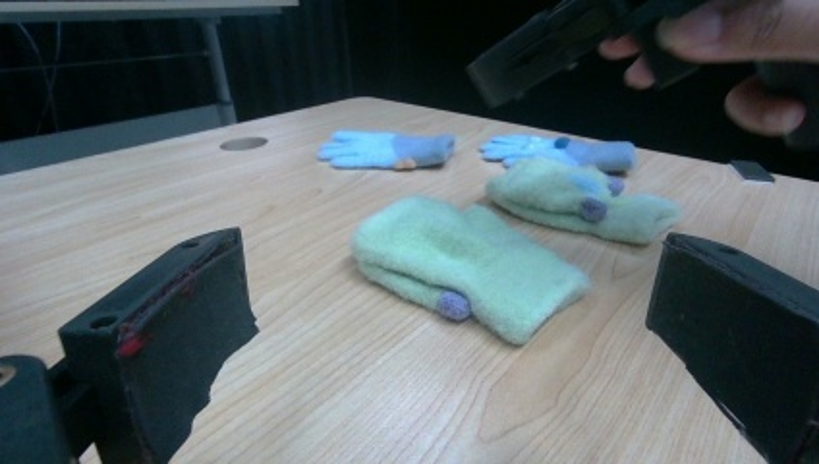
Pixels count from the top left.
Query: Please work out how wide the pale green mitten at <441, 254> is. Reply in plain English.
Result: The span of the pale green mitten at <441, 254> from edge to edge is 10.6 centimeters.
